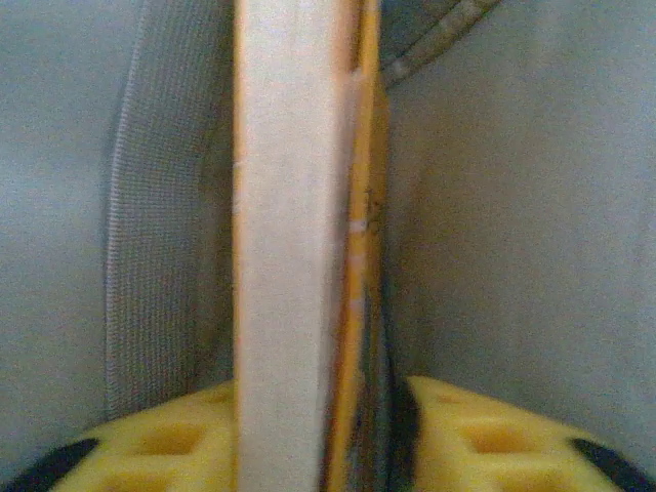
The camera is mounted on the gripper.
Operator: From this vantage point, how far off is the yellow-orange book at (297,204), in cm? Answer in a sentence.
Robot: The distance from the camera to the yellow-orange book at (297,204) is 6.0cm.
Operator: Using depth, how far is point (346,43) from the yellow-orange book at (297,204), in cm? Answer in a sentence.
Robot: distance from point (346,43) to the yellow-orange book at (297,204) is roughly 2.5cm
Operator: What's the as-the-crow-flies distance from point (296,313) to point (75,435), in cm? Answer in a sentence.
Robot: Point (296,313) and point (75,435) sit about 4.2cm from each other.
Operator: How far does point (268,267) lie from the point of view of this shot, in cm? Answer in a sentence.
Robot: Point (268,267) is at a depth of 6.1cm.
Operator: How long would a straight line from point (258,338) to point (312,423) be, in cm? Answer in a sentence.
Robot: The straight-line distance between point (258,338) and point (312,423) is 1.6cm.
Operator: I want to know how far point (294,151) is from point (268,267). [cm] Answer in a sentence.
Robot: The Euclidean distance from point (294,151) to point (268,267) measures 1.8cm.
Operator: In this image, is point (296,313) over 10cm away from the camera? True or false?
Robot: False.
